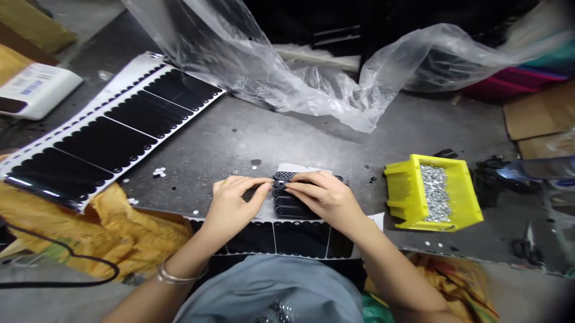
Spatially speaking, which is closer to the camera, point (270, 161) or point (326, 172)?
point (326, 172)

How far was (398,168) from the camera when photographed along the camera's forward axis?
0.980ft

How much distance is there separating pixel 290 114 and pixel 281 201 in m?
0.267

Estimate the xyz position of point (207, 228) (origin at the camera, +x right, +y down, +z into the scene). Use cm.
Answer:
(-9.9, 11.5, 18.9)

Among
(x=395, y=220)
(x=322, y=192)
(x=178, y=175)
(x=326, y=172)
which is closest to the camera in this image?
(x=322, y=192)

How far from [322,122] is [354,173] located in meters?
0.180

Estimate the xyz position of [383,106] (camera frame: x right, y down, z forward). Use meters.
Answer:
(0.266, -0.196, 0.376)

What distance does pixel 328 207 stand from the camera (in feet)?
0.629

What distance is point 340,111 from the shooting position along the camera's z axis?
0.944 ft

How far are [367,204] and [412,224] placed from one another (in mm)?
77

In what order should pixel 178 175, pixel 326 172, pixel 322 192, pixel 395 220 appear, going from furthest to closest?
pixel 395 220 → pixel 178 175 → pixel 326 172 → pixel 322 192

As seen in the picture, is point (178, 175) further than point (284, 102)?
No

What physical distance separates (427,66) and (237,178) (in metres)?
0.580

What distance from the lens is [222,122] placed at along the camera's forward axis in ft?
1.051

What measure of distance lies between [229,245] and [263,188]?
0.717 ft

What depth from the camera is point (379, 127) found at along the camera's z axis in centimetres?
38.2

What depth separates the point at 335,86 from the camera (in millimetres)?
335

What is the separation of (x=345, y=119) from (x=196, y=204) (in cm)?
36.9

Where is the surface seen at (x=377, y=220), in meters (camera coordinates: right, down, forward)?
(0.172, 0.137, 0.258)

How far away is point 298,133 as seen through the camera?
1.104 feet

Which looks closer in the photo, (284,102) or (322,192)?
(322,192)

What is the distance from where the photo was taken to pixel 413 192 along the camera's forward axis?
26.2cm

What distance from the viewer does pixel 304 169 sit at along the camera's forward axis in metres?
0.308
